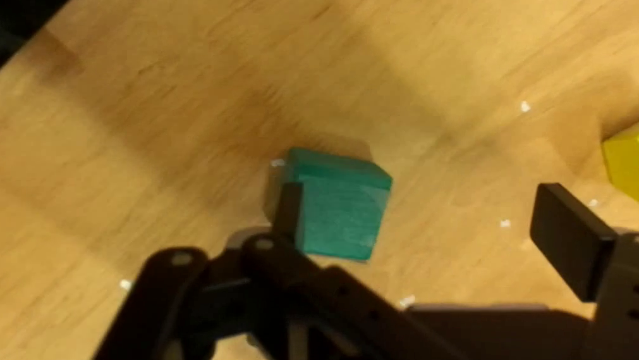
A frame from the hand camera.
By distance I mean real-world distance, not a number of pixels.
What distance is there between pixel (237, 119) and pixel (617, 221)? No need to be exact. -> Estimated: 21 centimeters.
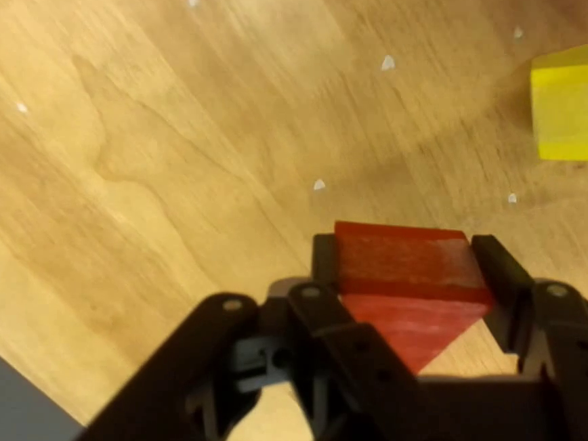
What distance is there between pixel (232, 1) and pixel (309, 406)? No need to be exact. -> Estimated: 18 centimeters.
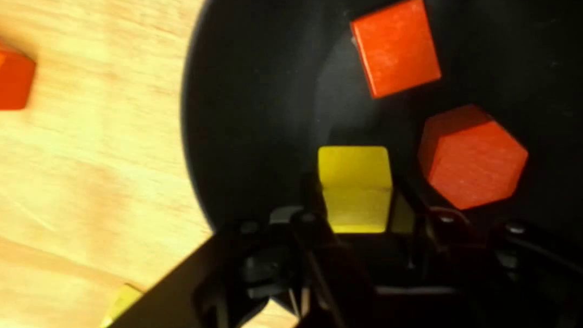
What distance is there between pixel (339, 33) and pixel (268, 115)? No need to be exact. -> Estimated: 5 centimeters.
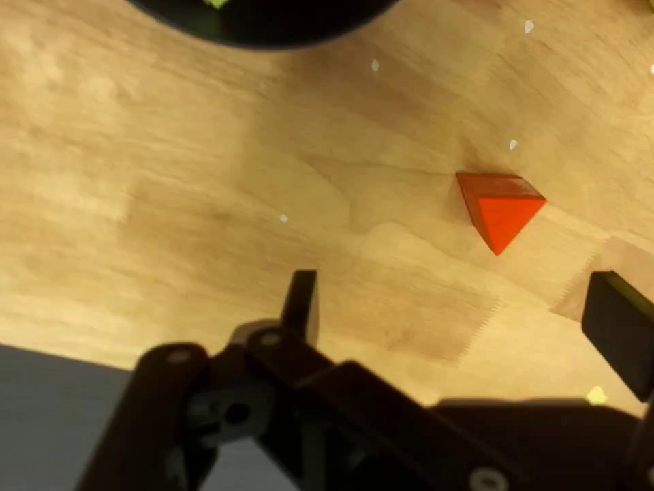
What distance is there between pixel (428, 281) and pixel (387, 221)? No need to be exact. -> Estimated: 6 centimeters.
